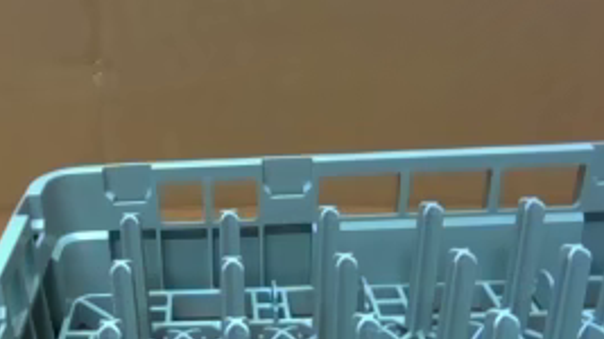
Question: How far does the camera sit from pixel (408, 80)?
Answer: Pixel (408, 80) sits about 23.3 in away.

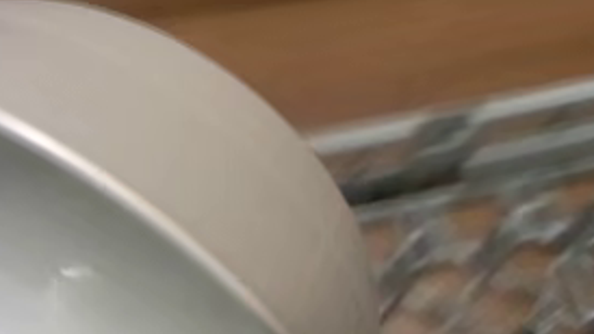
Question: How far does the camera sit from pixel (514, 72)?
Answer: Pixel (514, 72) sits about 18.5 in away.

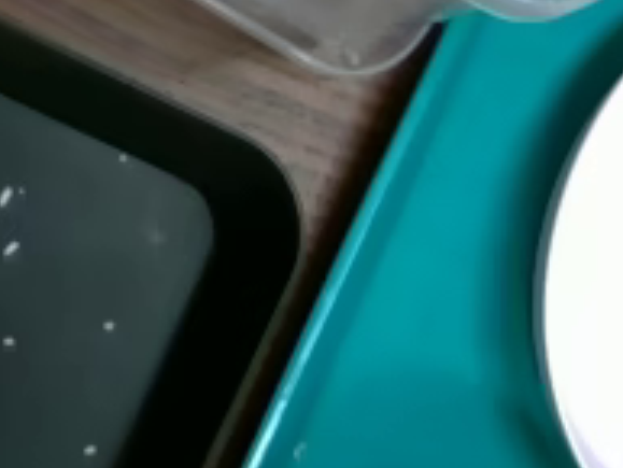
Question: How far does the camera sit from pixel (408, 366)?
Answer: Pixel (408, 366) sits about 12.2 in away.

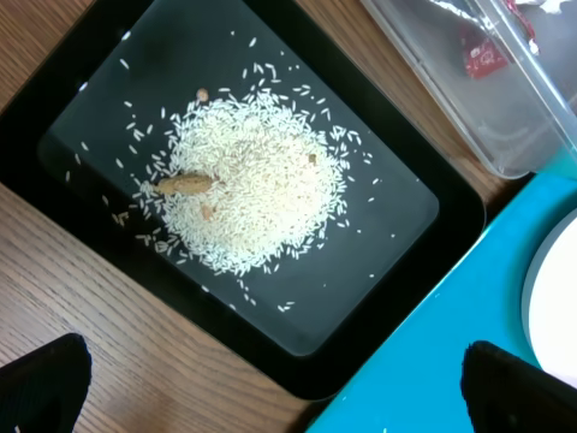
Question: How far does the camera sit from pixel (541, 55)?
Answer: Pixel (541, 55) sits about 11.4 in away.

